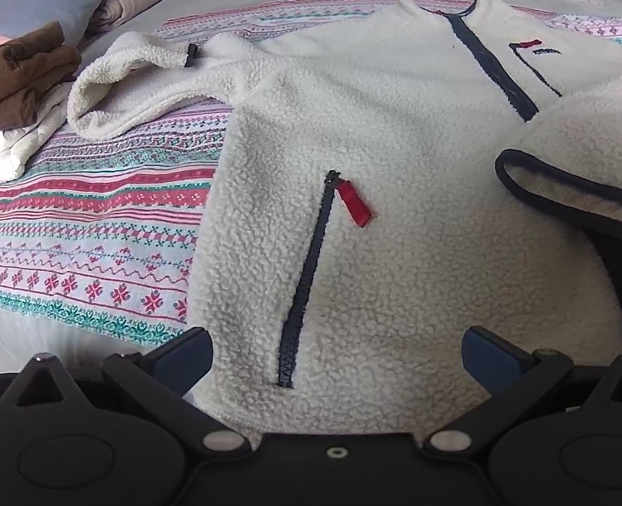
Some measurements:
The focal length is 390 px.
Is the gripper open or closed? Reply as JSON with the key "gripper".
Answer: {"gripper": "open"}
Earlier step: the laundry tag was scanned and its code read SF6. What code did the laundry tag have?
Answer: It was SF6.
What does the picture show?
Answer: A black gripper is in front of a cream fleece garment laid out on a colourful patterned cloth.
How much farther into the scene does the spot at pixel <514, 69> lie than the cream fleece pullover located at <397, 137>? Reply in plain English.
Answer: Around 82mm deeper.
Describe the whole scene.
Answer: A cream fleece garment with dark navy trim and red zip pulls is spread out on a patterned cloth of red, pink, green and white bands. Brown and white fabric items lie at the upper left. A black two-jawed gripper is visible along the bottom edge.
